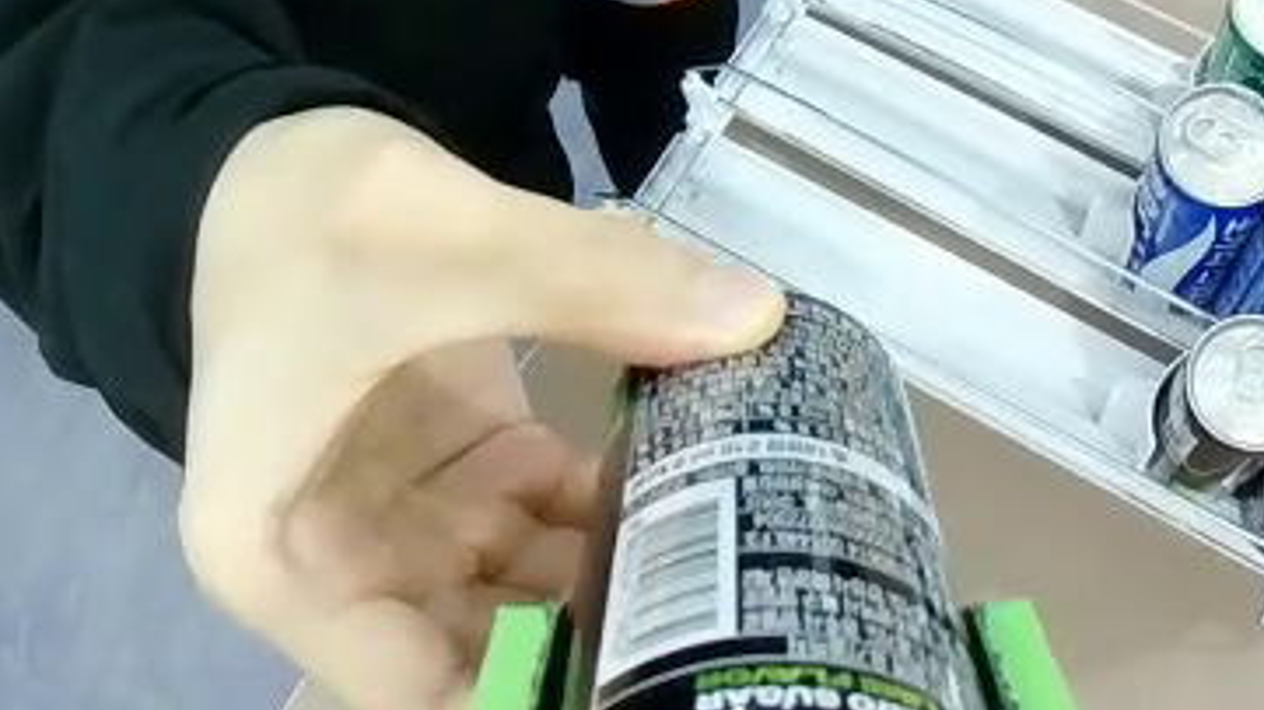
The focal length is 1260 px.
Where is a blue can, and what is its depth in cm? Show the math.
Position in the image: (1209, 180)
Edge pixels: (1151, 165), (1262, 217)
Apparent span = sqrt((1262 - 1151)**2 + (217 - 165)**2) = 123 px
True span ~ 4.7 cm
Depth = focal length * true span / apparent span = 1260 * 4.7 / 123 = 48.1 cm
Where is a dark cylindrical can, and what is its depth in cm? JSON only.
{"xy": [1241, 396], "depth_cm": 43.8}
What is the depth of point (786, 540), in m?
0.140
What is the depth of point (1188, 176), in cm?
45.4
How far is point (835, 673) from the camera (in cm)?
12.1
